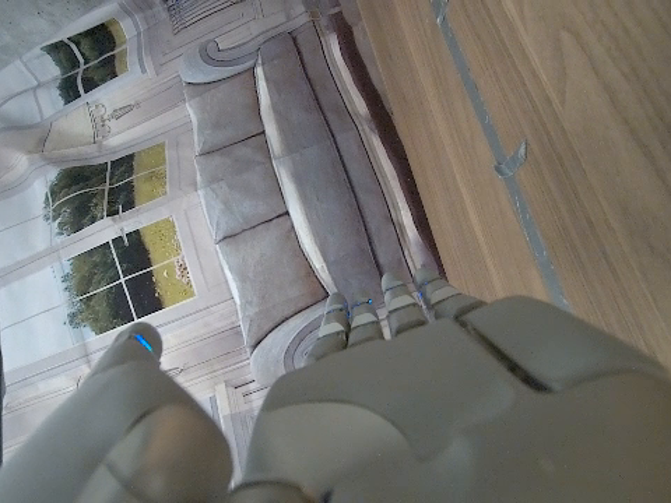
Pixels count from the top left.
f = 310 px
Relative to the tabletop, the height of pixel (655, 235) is 0 cm.
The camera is 15 cm above the tabletop.
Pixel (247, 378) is 37 cm above the tabletop.
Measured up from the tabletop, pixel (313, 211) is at 19 cm.
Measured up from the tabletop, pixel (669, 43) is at 0 cm.
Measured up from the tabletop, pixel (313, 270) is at 22 cm.
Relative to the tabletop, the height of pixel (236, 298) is 36 cm.
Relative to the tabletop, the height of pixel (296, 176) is 20 cm.
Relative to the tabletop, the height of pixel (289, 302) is 27 cm.
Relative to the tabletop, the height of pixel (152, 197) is 48 cm.
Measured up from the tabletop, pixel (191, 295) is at 45 cm.
